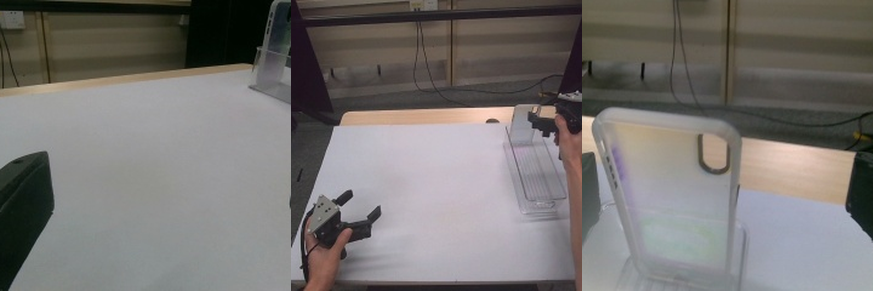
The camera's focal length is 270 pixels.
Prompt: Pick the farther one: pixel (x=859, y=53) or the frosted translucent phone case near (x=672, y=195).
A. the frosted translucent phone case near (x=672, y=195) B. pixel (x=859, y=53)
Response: B.

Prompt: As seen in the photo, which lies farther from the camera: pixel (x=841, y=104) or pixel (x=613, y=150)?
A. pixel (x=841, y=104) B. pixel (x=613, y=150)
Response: A.

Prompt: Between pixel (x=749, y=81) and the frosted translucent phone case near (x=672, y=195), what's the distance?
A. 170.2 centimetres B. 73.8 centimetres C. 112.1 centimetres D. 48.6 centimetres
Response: A.

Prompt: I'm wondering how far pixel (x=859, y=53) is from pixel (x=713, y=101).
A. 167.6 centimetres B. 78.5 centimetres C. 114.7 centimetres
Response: B.

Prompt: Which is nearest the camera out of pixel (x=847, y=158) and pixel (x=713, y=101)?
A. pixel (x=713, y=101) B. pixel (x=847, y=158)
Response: B.

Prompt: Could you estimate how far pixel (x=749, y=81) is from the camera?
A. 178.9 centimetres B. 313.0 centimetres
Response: A.

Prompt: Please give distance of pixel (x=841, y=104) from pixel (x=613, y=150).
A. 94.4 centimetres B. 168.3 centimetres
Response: B.

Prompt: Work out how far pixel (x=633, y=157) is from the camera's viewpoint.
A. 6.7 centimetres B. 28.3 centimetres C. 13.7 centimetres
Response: C.

